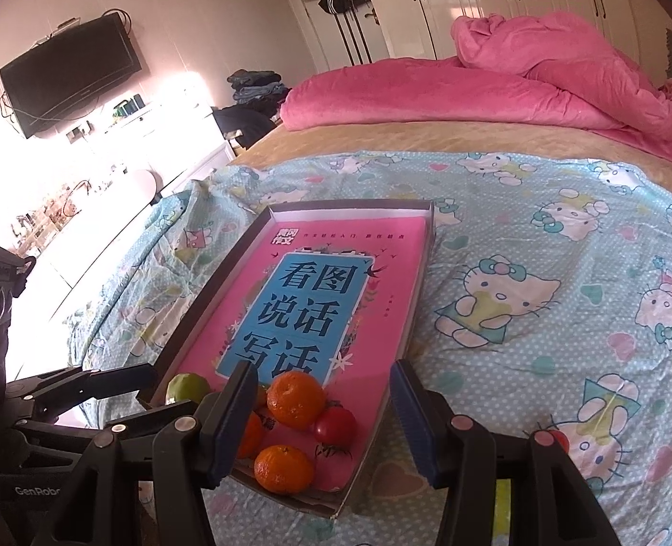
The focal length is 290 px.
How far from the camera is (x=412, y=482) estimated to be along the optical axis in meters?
0.153

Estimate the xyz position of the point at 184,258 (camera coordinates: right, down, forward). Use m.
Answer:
(-0.232, -0.025, 0.409)

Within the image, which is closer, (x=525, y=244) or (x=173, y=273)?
(x=525, y=244)

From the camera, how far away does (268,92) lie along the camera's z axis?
1.812 metres

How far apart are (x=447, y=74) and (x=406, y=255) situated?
2.056 feet

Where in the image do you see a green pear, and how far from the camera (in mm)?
(186,388), 205 mm

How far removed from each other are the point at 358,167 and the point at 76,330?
24.19 inches

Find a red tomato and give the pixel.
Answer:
[336,426]

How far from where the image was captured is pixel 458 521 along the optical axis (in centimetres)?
4.0

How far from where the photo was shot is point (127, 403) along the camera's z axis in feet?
0.818

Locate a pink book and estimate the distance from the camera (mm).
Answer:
(329, 290), 287 mm

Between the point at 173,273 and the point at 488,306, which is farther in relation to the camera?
the point at 173,273

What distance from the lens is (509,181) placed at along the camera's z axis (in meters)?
0.353

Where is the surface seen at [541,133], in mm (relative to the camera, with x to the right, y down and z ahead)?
(417, -288, 437)

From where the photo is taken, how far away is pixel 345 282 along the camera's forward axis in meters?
0.290

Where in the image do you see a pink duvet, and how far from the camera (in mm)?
(520,84), 489 mm

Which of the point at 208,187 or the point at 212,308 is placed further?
the point at 208,187

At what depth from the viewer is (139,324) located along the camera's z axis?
1.106 ft

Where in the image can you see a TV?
(71, 75)

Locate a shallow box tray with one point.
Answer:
(419, 262)

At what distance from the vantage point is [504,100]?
495mm

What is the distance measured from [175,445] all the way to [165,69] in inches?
81.65

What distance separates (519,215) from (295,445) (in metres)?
0.339
